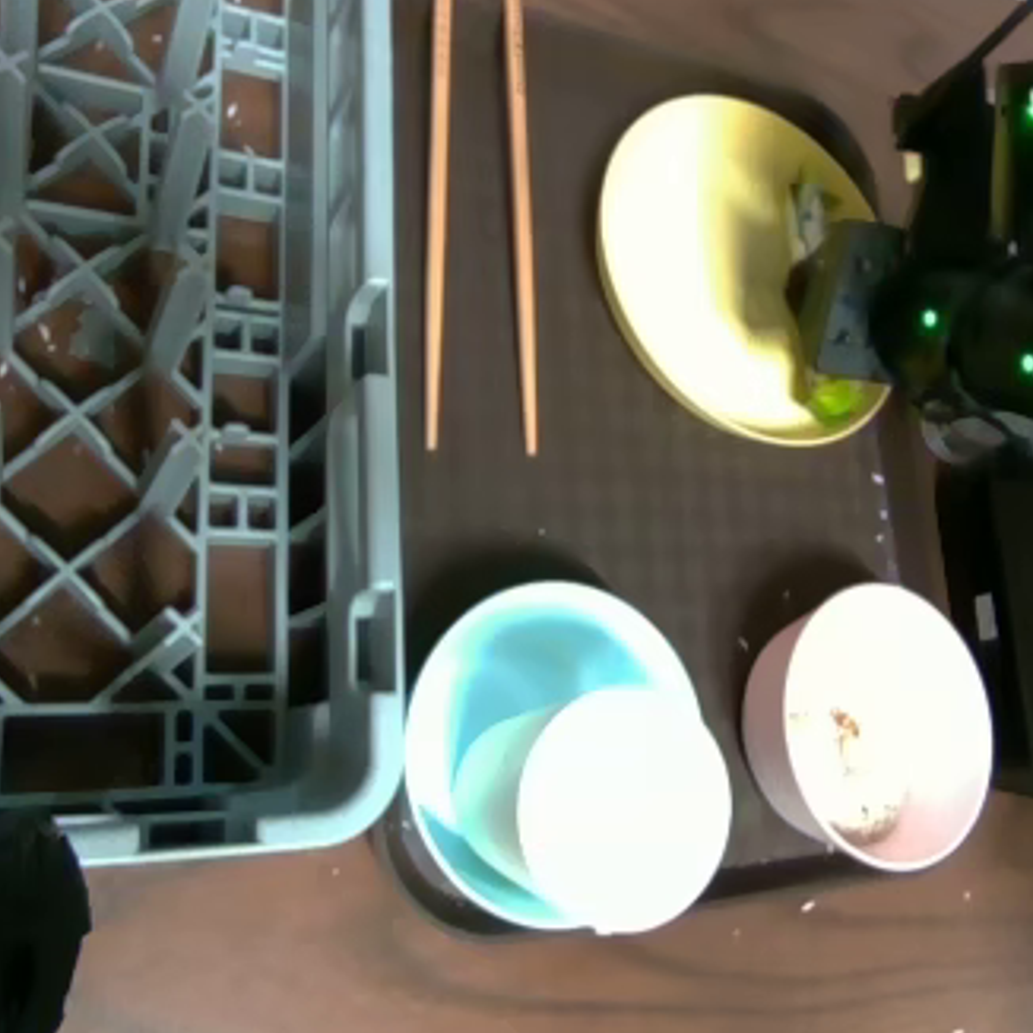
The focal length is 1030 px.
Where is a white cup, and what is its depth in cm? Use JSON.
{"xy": [590, 784], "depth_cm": 32.2}
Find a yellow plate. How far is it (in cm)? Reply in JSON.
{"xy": [711, 163], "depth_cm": 52.3}
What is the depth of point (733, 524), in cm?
48.3
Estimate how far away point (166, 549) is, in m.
0.355
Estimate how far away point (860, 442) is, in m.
0.535
